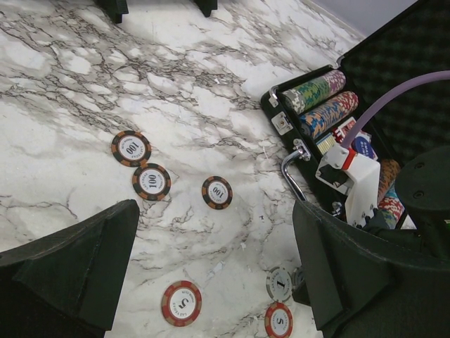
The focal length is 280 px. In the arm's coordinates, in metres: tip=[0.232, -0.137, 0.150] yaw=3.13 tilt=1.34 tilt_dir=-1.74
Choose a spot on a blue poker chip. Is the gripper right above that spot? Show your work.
Blue poker chip: at (361, 146)
Spot straight below the gripper: (140, 244)
Error right in the image ≈ 0.338 m
Error up in the image ≈ 0.186 m
Image right, in the arm's axes = (cos(yaw), sin(yaw)) = (cos(3.13), sin(3.13)) = (-1.000, 0.012)
Image up, in the arm's axes = (-sin(yaw), cos(yaw)) = (-0.012, -1.000)
Move = error right × image right + error up × image up = 0.338 × (-1.000, 0.012) + 0.186 × (-0.012, -1.000) = (-0.340, -0.182) m
Target = tip + move = (0.232, -0.137) + (-0.340, -0.182) = (-0.108, -0.319) m
Length of the move = √((-0.340)² + (-0.182)²) = 0.386 m
Lined up (within 0.02 m)? 0.386 ≥ 0.02, so no
